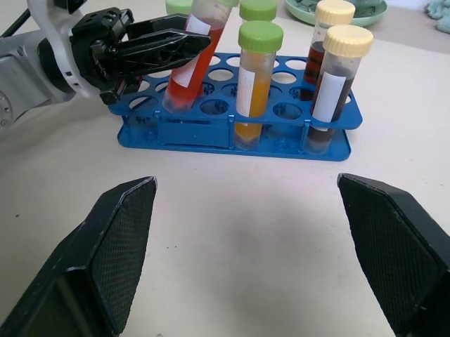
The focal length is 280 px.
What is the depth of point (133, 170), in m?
0.268
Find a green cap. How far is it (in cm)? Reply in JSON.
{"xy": [260, 37], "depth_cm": 19.9}
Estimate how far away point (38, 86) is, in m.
0.233
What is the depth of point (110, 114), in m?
0.326
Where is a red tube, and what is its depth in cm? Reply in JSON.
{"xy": [192, 62], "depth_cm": 22.3}
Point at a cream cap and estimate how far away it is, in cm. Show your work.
Location: (348, 41)
Opposite edges: (325, 37), (372, 44)
Size in pixels = sqrt((372 - 325)^2 + (44 - 37)^2) = 48 px
True size ≈ 3.4 cm
Distance from the camera = focal length * true size / size in pixels = 280 * 3.4 / 48 = 19.8 cm
